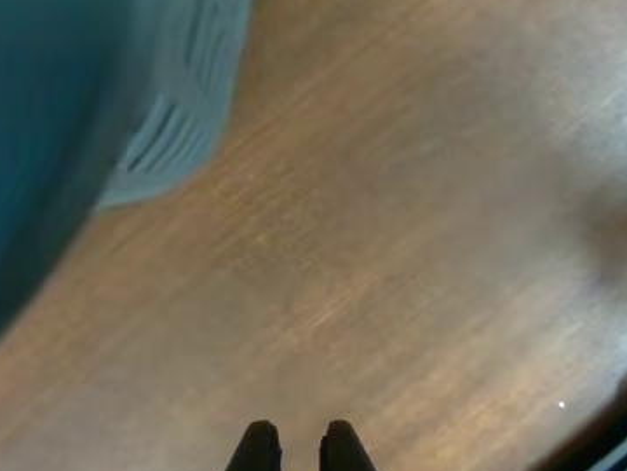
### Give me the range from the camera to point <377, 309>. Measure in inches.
12.5 inches

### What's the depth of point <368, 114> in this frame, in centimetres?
31.7 centimetres

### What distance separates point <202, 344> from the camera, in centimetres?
32.0 centimetres

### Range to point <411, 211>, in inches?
12.5 inches

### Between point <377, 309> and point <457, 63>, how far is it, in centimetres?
14.4 centimetres

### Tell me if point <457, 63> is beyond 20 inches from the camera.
no

